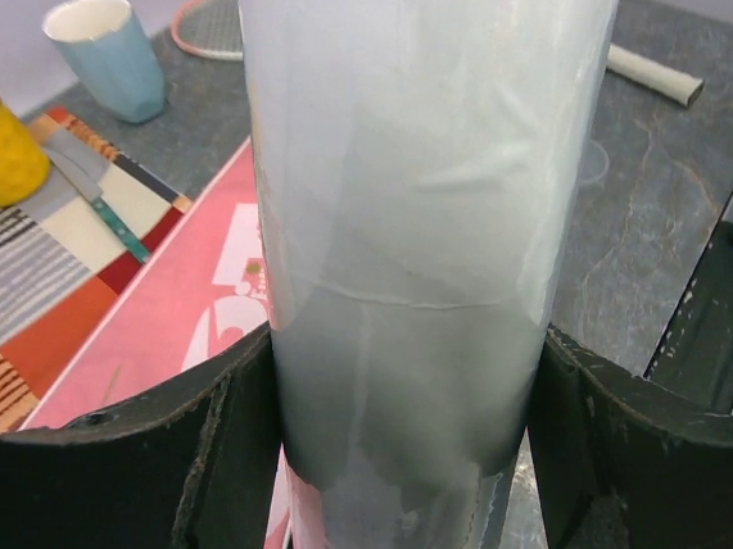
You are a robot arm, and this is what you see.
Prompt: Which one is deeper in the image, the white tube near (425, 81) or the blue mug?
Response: the blue mug

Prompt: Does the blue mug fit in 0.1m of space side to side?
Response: yes

